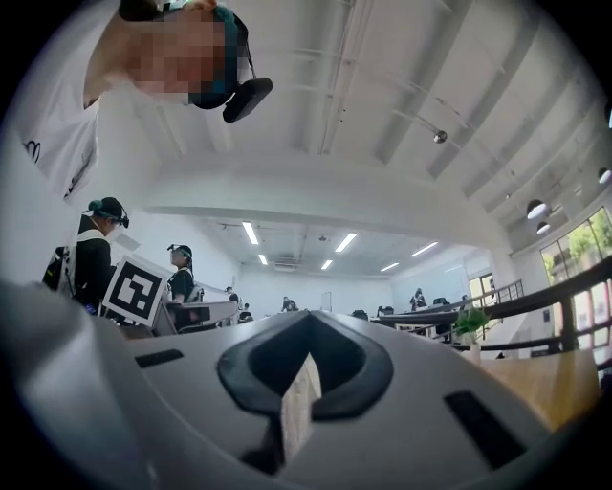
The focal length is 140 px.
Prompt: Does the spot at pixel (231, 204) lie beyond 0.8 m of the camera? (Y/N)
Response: Y

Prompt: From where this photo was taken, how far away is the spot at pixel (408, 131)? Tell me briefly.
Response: Looks like 1.68 m.

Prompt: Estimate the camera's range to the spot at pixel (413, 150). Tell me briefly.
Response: Looks like 2.13 m.

